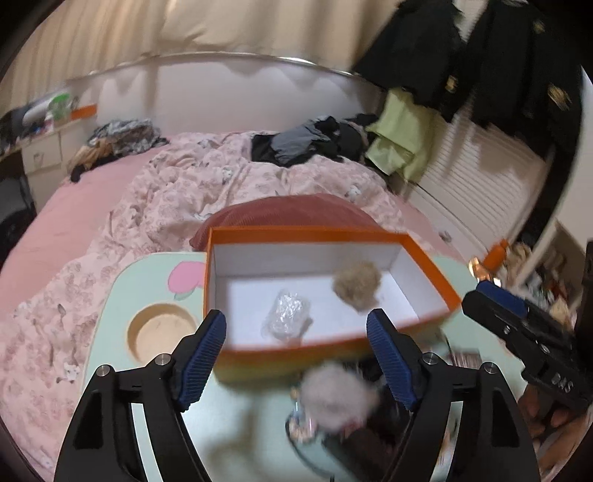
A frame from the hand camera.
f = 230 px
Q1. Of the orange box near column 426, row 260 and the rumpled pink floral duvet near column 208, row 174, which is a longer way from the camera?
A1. The rumpled pink floral duvet

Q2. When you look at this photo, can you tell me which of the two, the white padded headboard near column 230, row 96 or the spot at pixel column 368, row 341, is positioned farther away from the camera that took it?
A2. The white padded headboard near column 230, row 96

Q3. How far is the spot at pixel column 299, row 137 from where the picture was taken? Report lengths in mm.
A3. 1020 mm

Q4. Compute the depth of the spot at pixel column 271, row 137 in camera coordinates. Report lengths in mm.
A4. 1052 mm

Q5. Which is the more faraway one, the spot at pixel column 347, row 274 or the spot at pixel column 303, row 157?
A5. The spot at pixel column 303, row 157

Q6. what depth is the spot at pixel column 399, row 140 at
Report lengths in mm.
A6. 933 mm

